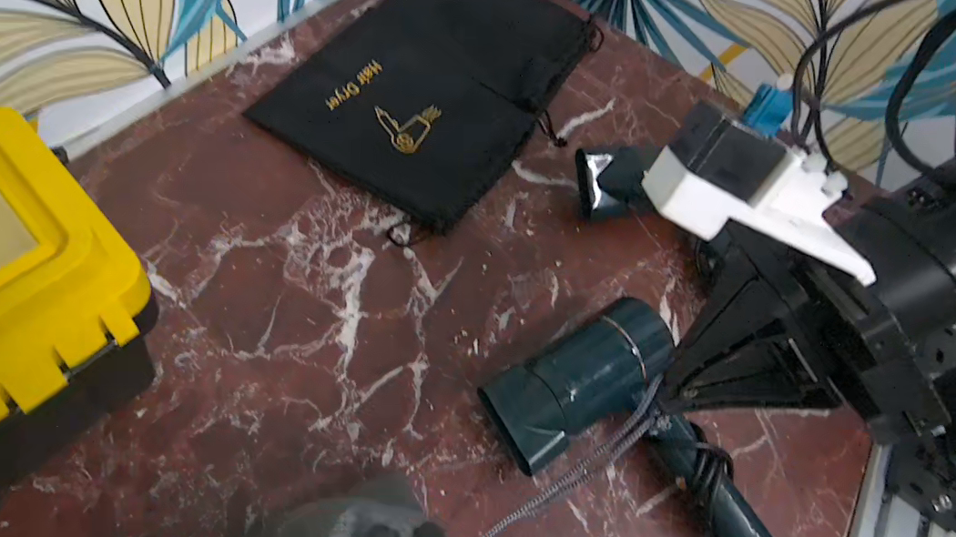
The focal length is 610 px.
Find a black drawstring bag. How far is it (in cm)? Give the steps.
Position in the image: (414, 106)
Endpoints: (352, 23), (525, 142)
Apparent span = √((525 - 352)² + (142 - 23)²) = 210 px
Real span ≈ 24.6 cm
Distance from the camera = focal length · real span / apparent span = 610 · 24.6 / 210 = 71.5 cm
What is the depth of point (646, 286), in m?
0.596
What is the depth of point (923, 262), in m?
0.255
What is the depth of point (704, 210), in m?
0.256
